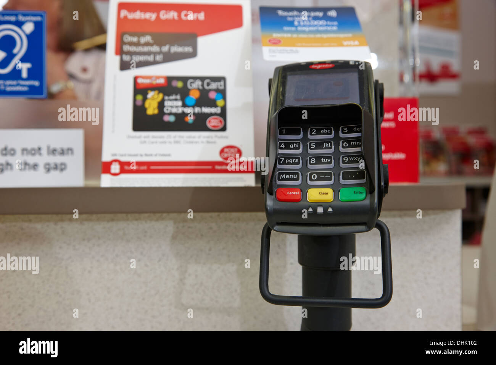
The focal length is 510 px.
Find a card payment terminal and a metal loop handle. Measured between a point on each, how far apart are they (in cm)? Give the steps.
Card payment terminal: pixel (325, 168), depth: about 37.8 cm
Metal loop handle: pixel (327, 300), depth: about 37.8 cm
Offset in the image plane: about 9.8 cm
Depth offset = 37.8 - 37.8 = 0.0 cm
Straight-line distance = sqrt(offset in the image plane^2 + depth offset^2) = sqrt(9.8^2 + 0.0^2) = 9.8 cm
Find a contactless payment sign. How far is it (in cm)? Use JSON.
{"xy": [311, 34], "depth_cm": 55.2}
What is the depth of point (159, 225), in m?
0.532
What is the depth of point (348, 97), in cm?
39.4
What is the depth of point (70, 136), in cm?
54.4
